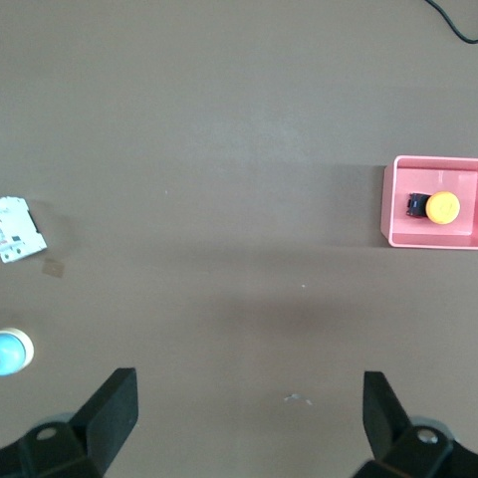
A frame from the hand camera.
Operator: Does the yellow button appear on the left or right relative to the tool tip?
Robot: right
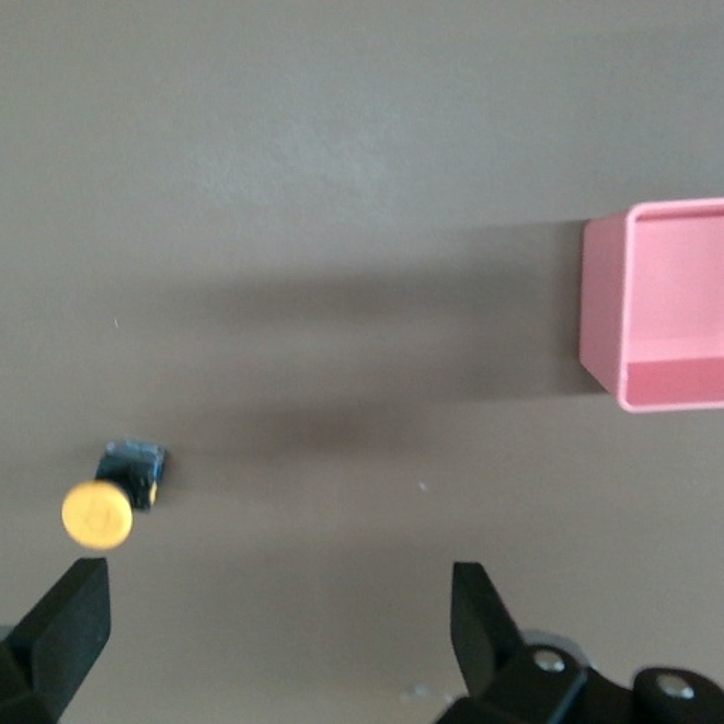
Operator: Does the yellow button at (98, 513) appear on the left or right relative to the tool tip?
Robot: left
